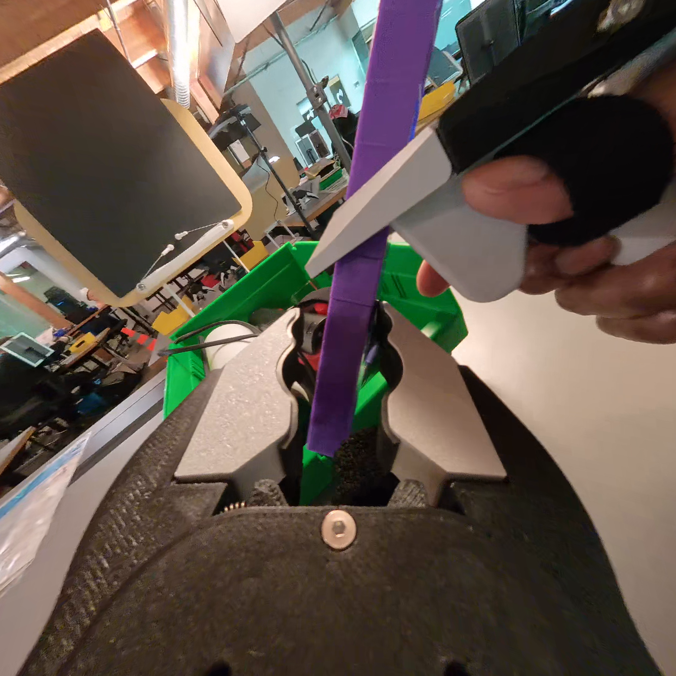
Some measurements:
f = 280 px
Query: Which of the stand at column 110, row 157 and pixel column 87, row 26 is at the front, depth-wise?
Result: stand at column 110, row 157
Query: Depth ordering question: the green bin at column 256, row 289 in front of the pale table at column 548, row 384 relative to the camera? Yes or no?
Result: no
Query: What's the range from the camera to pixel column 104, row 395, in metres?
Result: 3.547
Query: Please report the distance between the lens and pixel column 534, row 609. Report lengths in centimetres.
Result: 4.1
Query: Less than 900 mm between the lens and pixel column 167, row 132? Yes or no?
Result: yes
